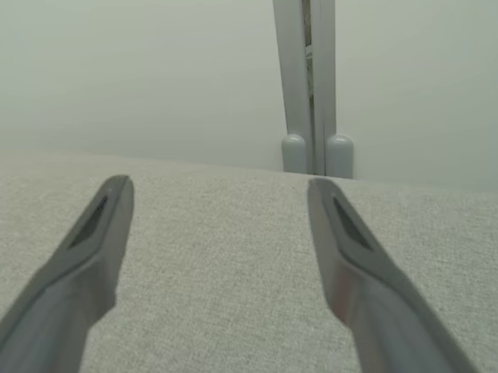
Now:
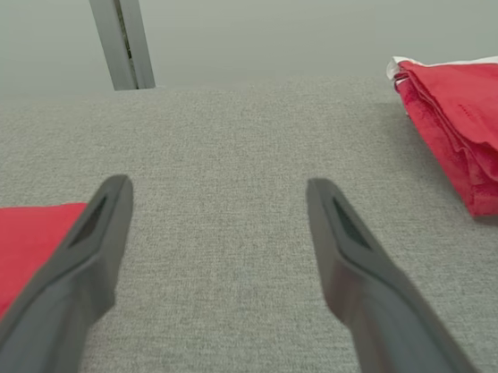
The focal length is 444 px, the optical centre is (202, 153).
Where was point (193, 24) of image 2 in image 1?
[400, 74]
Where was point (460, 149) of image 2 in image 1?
out of view
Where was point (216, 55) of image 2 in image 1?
[423, 113]
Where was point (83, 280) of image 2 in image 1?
on the gripper
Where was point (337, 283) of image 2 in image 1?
on the gripper
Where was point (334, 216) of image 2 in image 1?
on the gripper
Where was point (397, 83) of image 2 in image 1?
out of view
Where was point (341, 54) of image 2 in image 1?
out of view
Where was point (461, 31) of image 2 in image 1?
out of view
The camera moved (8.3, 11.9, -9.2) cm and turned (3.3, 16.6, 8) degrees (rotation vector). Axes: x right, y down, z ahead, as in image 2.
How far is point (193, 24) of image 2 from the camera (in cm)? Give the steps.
Same point in image 1: (400, 74)
Lens distortion: small
Without the rotation = (400, 74) rotated by (-3.3, -16.6, -8) degrees = (249, 89)
Disparity in y = 89 - 24 = 65 px
Pixels from centre = 89 - 153 = -64 px
Depth = (focal length * move down - pixels from centre * move ahead) / disparity = (444 * 11.9 - (-64) * (-9.2)) / 65 = (5283.6 - 588.8) / 65 = 4694.8 / 65 = 72.2 cm
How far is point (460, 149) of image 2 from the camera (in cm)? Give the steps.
Same point in image 1: out of view, so can't triangulate
Depth by eye ~ 24.7 cm
